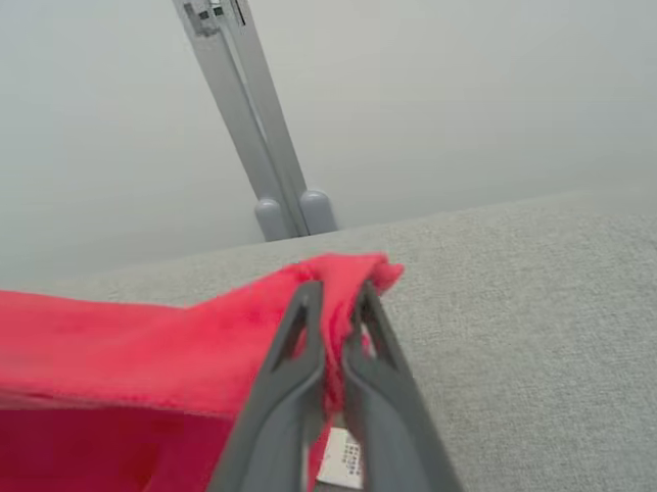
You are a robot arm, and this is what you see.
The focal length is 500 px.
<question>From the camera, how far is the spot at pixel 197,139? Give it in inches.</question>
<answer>26.0 inches</answer>
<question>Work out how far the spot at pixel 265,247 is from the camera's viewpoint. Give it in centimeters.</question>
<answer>43.5 centimeters</answer>
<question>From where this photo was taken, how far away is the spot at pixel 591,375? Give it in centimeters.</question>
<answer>25.4 centimeters</answer>
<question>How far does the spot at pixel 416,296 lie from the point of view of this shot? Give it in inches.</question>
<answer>12.7 inches</answer>
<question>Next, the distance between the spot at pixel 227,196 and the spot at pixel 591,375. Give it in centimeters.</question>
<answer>55.6 centimeters</answer>
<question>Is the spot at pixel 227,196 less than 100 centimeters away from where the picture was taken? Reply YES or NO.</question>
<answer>YES</answer>
